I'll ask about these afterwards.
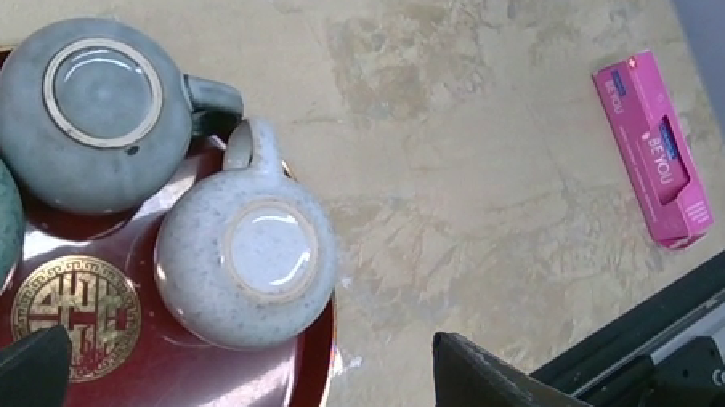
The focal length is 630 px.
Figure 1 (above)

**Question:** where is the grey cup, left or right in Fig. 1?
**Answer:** left

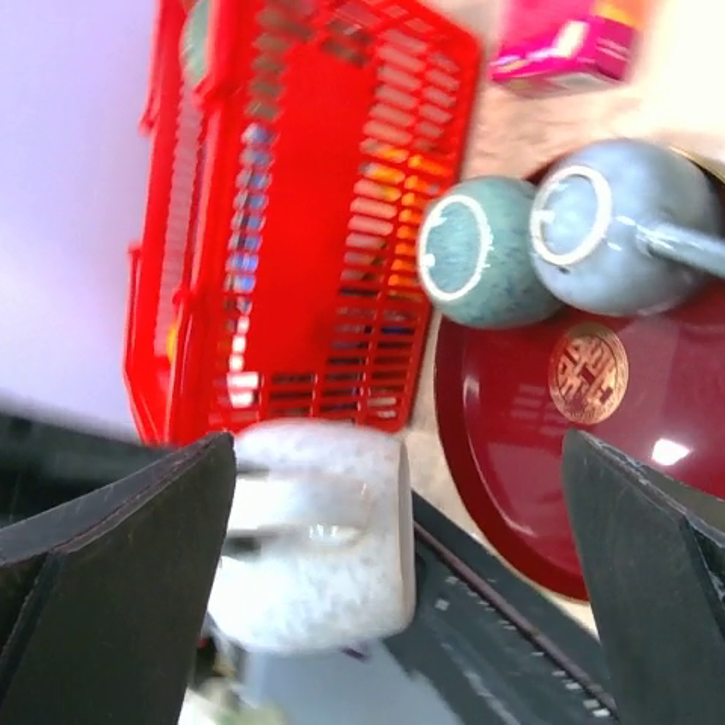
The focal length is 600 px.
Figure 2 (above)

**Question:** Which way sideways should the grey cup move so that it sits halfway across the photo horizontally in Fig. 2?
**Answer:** left

